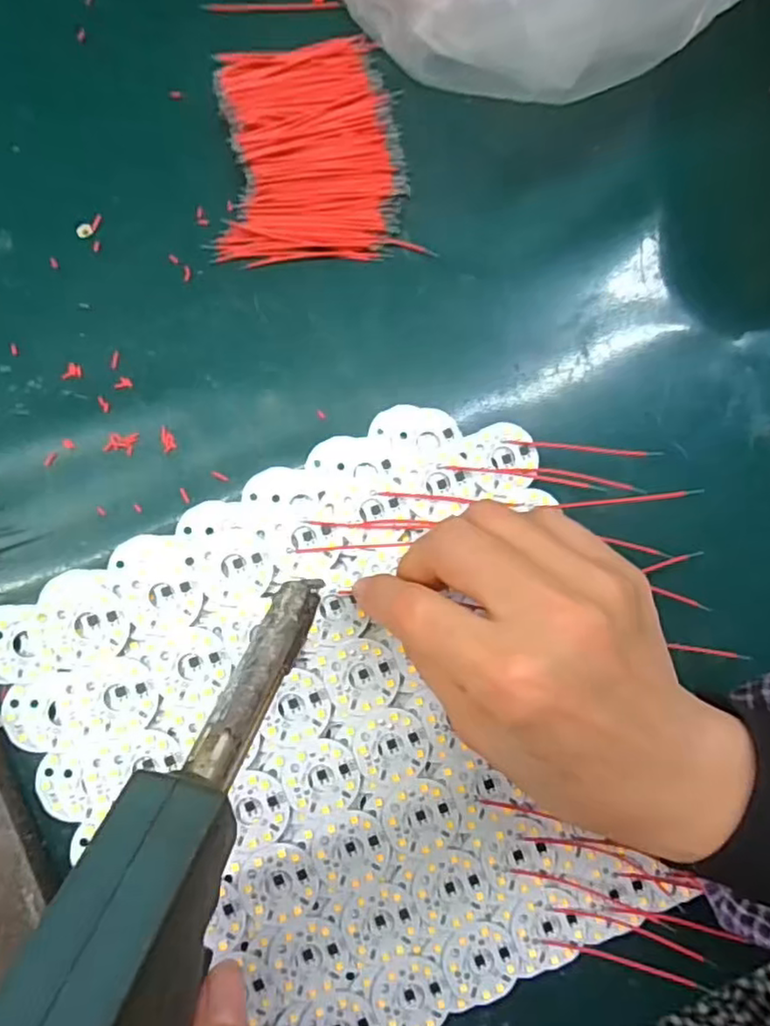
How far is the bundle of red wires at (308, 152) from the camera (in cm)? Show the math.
Opposite edges: (321, 41), (320, 260)
Real span: about 9.5 cm
Apparent span = sqrt((321 - 320)^2 + (260 - 41)^2) = 219 px
Focal length: about 650 px
Distance from the camera = focal length * real span / apparent span = 650 * 9.5 / 219 = 28.2 cm
